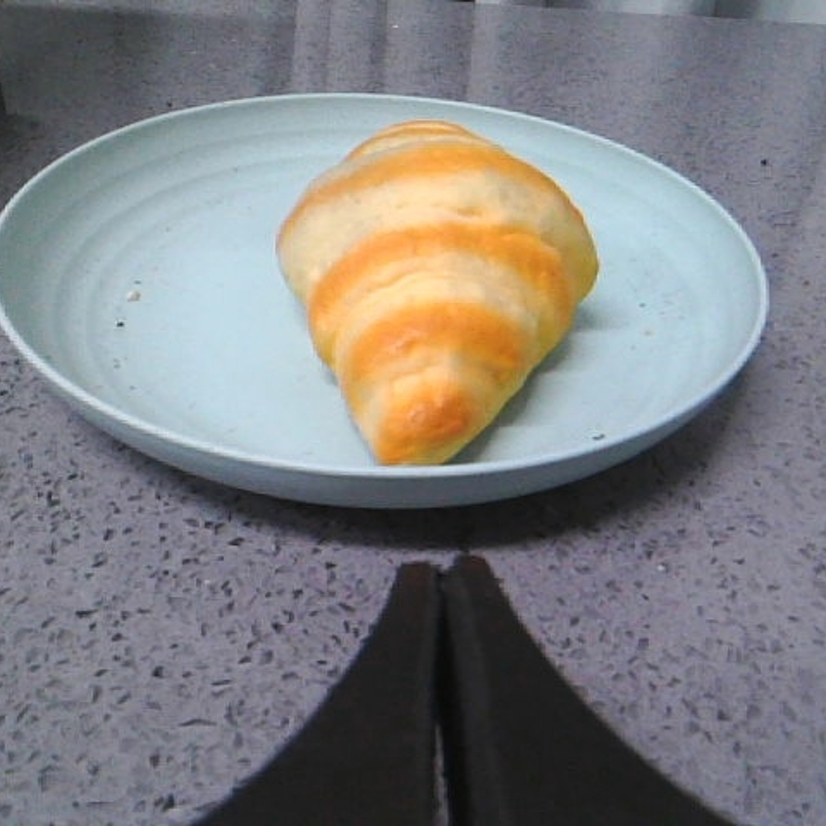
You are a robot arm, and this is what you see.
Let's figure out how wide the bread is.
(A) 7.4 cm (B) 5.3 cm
A
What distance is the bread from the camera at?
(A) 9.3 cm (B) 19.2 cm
B
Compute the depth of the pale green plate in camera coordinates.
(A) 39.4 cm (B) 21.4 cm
B
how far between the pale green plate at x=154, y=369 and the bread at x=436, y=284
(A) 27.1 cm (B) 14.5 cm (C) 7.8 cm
C
